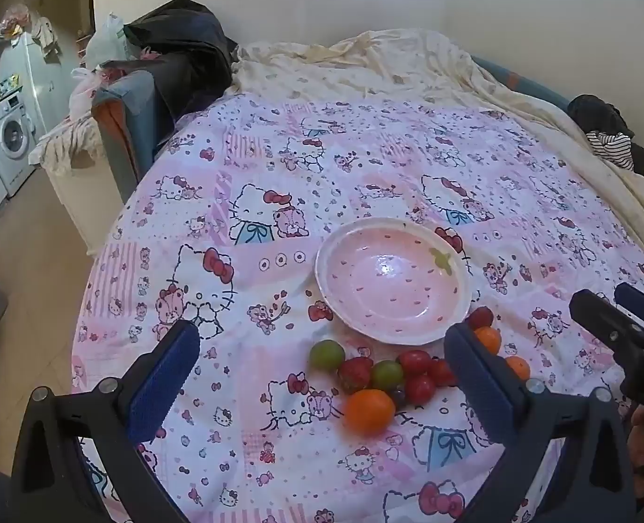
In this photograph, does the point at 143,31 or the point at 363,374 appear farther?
the point at 143,31

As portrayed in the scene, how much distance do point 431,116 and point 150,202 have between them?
0.80m

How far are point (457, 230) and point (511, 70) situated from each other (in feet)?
4.07

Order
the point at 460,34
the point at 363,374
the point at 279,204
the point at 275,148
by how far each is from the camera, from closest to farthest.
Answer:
the point at 363,374 → the point at 279,204 → the point at 275,148 → the point at 460,34

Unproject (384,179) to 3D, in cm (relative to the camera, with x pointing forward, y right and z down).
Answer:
(50.0, 11.4, -14.7)

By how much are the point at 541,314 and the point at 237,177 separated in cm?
51.3

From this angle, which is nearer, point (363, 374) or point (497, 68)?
point (363, 374)

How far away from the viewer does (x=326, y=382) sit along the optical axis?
26.5 cm

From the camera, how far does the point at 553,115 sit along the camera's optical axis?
66.6 cm

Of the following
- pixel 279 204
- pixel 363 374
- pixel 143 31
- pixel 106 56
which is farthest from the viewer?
pixel 143 31

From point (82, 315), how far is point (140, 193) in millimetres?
199

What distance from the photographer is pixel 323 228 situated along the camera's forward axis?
1.316 ft

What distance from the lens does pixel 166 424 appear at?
20.5 centimetres

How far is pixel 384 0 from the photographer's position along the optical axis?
109.1 centimetres

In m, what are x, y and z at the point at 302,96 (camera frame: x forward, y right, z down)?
(0.858, -0.067, -0.556)

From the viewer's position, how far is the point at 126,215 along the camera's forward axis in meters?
0.33

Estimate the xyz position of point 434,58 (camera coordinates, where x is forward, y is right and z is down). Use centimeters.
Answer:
(113.5, 58.9, -103.6)

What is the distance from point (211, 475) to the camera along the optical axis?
18.5 cm

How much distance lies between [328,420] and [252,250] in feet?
0.74

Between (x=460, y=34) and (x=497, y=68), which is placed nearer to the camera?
(x=497, y=68)

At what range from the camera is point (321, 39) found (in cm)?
123.9

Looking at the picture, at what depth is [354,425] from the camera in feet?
0.72

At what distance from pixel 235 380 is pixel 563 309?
0.43 metres
